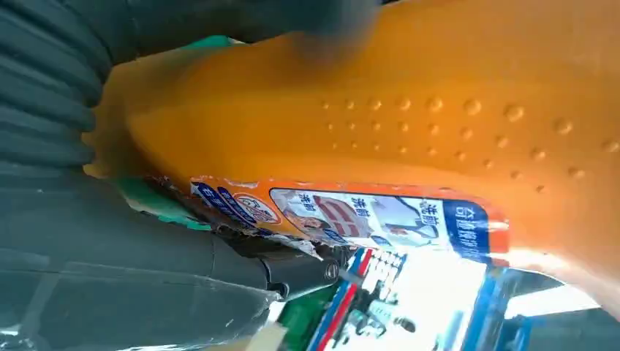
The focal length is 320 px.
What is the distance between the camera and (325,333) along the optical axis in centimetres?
249.5

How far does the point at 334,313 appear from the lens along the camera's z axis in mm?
2527
